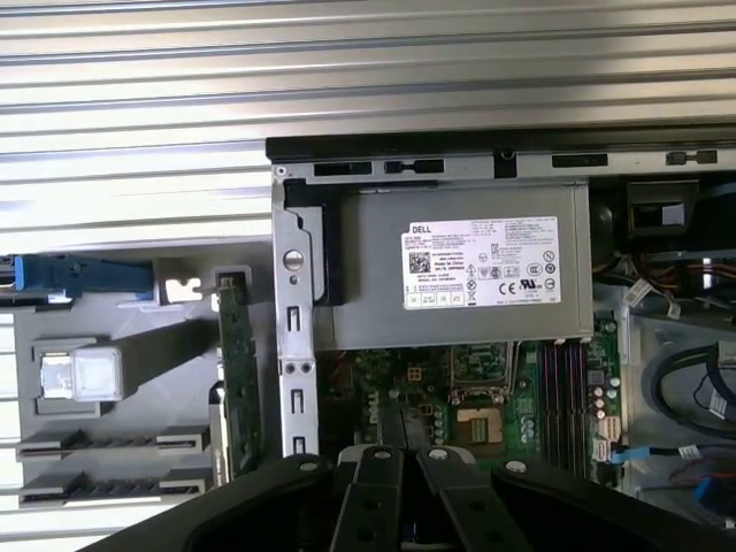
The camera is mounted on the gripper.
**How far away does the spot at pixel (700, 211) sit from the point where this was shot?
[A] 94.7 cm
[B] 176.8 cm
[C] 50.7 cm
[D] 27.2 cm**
[D] 27.2 cm

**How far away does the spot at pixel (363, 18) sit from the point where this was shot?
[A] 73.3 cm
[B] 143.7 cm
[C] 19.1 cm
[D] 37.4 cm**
[D] 37.4 cm

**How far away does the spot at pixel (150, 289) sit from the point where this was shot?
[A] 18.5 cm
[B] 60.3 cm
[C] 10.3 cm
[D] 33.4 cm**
[D] 33.4 cm

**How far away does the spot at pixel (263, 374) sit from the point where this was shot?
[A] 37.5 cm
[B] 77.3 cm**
[A] 37.5 cm

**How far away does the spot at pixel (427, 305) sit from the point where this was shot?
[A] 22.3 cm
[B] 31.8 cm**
[A] 22.3 cm

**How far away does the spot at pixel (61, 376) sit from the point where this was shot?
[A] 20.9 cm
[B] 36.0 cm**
[B] 36.0 cm

